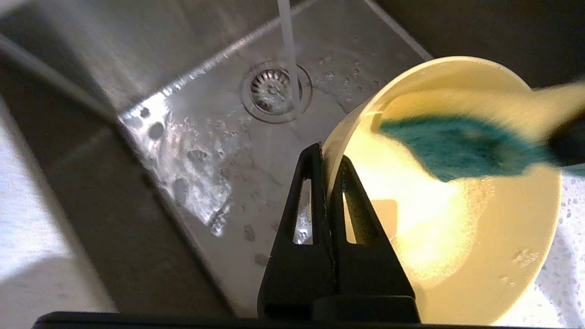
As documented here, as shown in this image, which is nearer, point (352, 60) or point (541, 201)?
point (541, 201)

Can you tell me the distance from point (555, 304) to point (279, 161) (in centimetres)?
29.5

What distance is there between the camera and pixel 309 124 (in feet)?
1.33

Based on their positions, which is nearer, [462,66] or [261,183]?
[462,66]

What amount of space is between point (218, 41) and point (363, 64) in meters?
0.20

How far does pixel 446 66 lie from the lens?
11.7 centimetres

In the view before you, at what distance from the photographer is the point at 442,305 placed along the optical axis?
14.4 cm

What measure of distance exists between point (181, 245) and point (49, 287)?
150 mm

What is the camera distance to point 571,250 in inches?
8.32

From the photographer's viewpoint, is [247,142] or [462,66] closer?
[462,66]

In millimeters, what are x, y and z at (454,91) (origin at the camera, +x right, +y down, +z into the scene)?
(75, -36, 137)

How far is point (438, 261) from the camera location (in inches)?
6.30

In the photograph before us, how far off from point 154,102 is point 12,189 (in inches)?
8.05

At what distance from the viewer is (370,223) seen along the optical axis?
0.308 ft

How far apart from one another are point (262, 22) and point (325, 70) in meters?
0.11

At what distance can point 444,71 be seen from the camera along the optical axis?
0.12 m

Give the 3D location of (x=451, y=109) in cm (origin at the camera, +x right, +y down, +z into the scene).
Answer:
(7.8, -2.9, 14.4)

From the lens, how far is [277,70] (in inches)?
16.45

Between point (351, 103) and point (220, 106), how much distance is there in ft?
0.59

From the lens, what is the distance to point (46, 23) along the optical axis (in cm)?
26.3

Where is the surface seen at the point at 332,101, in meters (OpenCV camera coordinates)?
(0.055, -0.092, 0.411)
